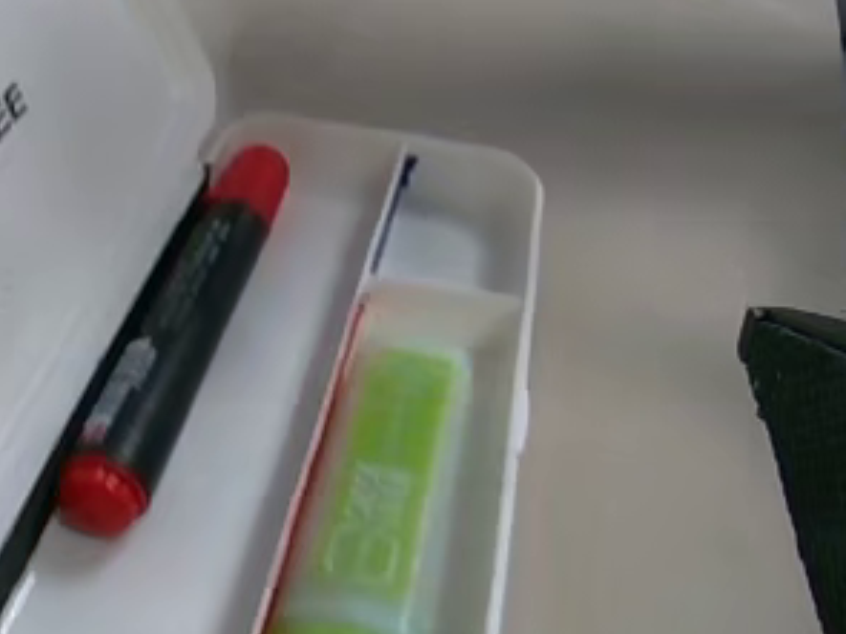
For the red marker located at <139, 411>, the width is 1.6 cm.
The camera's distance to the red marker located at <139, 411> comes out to 22.0 cm.
